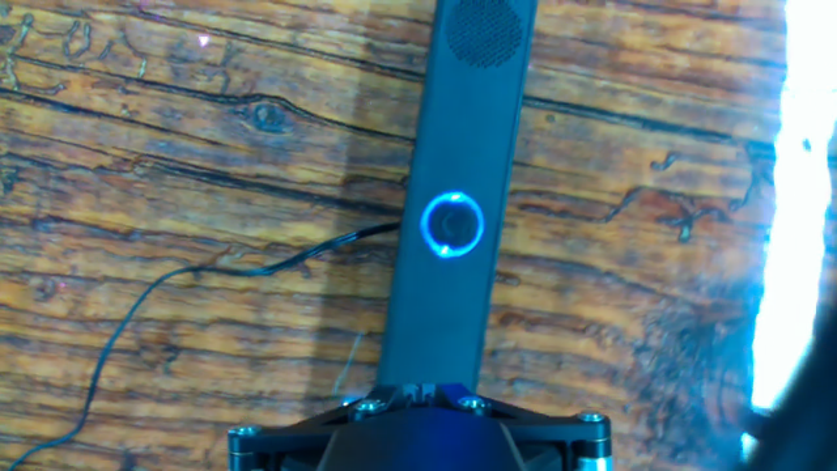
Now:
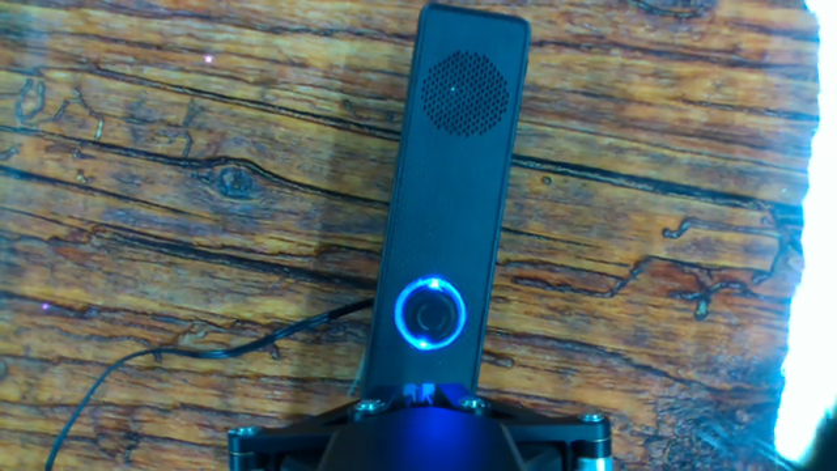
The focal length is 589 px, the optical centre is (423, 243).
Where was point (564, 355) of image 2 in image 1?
[564, 274]
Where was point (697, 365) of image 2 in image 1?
[681, 283]
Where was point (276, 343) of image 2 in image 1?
[307, 263]
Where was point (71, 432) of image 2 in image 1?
[115, 345]
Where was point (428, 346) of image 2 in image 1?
[449, 253]
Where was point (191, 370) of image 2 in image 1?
[229, 288]
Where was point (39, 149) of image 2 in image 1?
[86, 85]
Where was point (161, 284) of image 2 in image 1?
[201, 210]
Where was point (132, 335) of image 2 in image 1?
[173, 256]
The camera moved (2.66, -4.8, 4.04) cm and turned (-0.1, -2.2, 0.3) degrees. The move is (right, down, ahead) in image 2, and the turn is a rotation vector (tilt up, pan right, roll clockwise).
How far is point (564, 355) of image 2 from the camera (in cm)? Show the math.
Same point in image 1: (564, 274)
Lens distortion: small
Without the rotation = (564, 274) rotated by (0.1, 2.2, -0.3) degrees = (588, 272)
Parallax in y = 272 - 355 = -83 px
Pixels from centre = 272 - 243 = 29 px
Depth = (focal length · move down - pixels from centre · move ahead) / parallax = (589 · (-4.8) - 29 · 4.04) / (-83) = (-2827.2 - 117.16) / (-83) = -2944.36 / (-83) = 35.5 cm
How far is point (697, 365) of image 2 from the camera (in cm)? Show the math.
Same point in image 1: (681, 283)
Lens distortion: small
Without the rotation = (681, 283) rotated by (0.1, 2.2, -0.3) degrees = (709, 281)
Parallax in y = 281 - 365 = -84 px
Pixels from centre = 281 - 243 = 38 px
Depth = (focal length · move down - pixels from centre · move ahead) / parallax = (589 · (-4.8) - 38 · 4.04) / (-84) = (-2827.2 - 153.52) / (-84) = -2980.72 / (-84) = 35.5 cm
